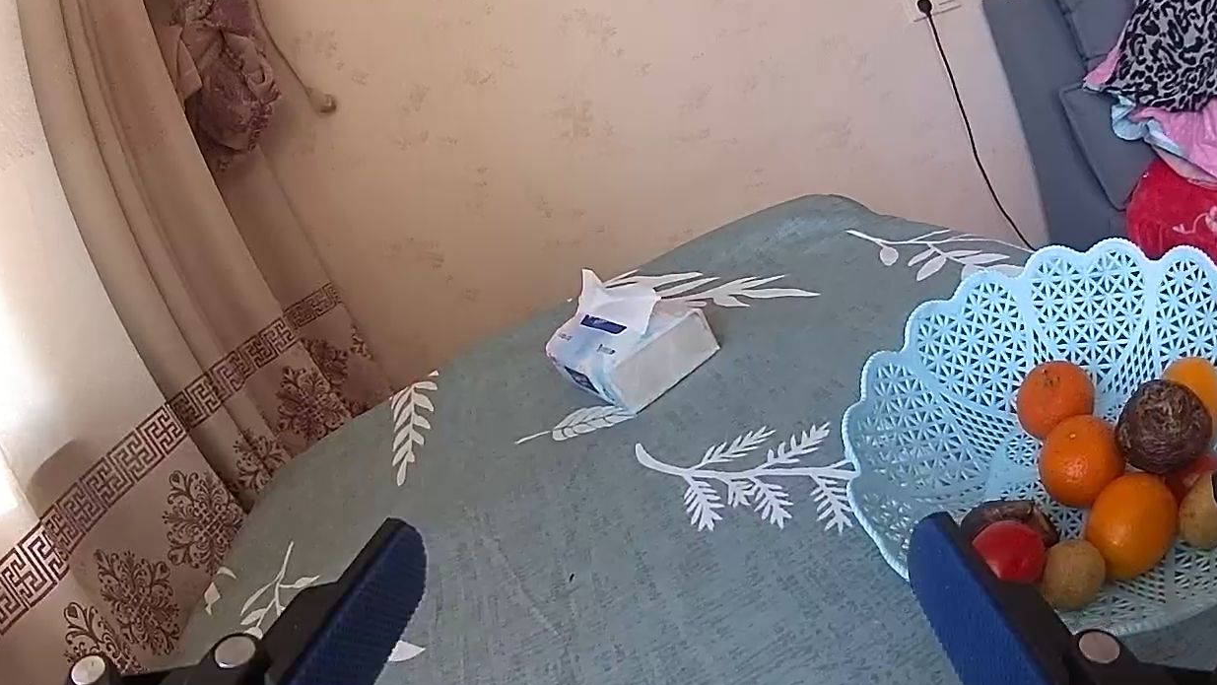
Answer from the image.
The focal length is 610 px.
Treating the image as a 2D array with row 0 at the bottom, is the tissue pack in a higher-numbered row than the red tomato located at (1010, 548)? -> Yes.
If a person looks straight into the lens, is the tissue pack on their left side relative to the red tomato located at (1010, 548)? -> No.
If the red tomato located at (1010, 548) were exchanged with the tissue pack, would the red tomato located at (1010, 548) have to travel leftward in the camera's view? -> Yes.
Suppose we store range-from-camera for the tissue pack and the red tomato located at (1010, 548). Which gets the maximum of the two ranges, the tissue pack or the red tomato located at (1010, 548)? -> The tissue pack.
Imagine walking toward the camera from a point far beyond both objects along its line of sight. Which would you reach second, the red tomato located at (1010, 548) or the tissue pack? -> The red tomato.
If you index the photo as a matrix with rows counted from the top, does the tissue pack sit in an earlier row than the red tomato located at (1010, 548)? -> Yes.
